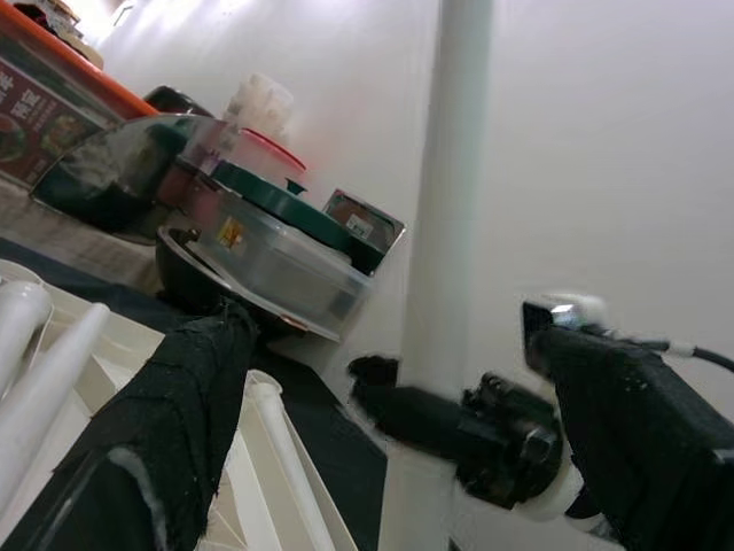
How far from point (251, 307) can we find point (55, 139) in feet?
1.80

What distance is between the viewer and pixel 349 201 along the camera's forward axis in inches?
46.63

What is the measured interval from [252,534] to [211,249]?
68.8cm

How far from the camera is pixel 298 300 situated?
0.90 meters

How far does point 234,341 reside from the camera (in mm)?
85

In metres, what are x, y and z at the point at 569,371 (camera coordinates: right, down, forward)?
(0.039, 0.018, 0.092)

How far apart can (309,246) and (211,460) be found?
2.624ft

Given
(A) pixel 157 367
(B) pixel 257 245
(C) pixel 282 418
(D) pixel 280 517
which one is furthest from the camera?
(B) pixel 257 245

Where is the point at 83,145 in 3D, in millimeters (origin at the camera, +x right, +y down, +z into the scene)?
(-587, -272, 953)

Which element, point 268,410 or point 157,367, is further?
point 268,410

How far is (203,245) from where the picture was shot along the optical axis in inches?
39.87

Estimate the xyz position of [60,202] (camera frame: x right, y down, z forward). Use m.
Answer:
(-0.633, -0.154, 0.952)

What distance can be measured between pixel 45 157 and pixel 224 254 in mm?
411

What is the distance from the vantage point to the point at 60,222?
3.157ft

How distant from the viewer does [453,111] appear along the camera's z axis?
208mm

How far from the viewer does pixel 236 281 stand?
865mm

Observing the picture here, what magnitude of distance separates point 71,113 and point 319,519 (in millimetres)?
935

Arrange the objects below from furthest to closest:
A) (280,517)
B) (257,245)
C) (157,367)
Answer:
(257,245) → (280,517) → (157,367)

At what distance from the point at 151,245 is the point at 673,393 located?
1197 mm

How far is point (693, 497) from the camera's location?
6.3 centimetres

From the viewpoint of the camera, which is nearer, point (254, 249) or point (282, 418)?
point (282, 418)

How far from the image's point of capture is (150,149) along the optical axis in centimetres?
103.1

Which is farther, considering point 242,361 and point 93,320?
point 93,320
